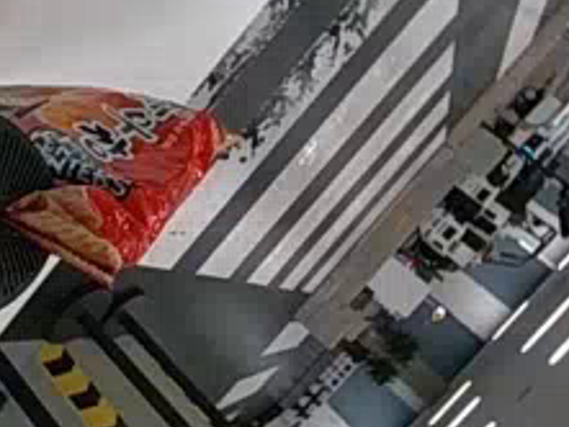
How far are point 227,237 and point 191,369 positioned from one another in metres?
1.870

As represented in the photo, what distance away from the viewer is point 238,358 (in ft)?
18.856

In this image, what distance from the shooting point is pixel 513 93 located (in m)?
6.351

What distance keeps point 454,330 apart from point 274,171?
11.836 m

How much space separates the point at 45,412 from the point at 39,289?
674 millimetres

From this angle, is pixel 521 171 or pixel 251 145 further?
pixel 521 171

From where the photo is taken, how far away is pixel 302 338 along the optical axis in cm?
822.8

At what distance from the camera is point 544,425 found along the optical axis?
6.121m

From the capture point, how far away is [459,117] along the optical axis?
19.735ft

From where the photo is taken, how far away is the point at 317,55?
8.219 feet

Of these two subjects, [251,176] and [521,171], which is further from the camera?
[521,171]

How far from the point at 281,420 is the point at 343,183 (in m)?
9.331

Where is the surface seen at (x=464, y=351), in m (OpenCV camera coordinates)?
(4.161, 3.228, 13.613)

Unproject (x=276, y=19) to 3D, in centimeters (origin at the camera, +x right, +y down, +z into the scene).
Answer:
(-3.4, -71.6, 205.7)

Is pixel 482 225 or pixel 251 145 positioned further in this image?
pixel 482 225

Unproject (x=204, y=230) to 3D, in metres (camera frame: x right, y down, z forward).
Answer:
(-0.415, 0.085, 2.836)

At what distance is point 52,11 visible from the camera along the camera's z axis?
0.369m

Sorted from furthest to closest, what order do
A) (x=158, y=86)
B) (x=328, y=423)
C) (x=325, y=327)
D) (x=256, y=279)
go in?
(x=328, y=423)
(x=325, y=327)
(x=256, y=279)
(x=158, y=86)

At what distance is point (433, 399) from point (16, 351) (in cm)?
1279.4

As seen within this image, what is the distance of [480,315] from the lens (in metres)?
13.721

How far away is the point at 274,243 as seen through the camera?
12.950 ft

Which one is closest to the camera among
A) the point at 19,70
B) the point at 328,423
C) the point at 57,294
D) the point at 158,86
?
the point at 19,70

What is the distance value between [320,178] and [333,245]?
73.15 inches
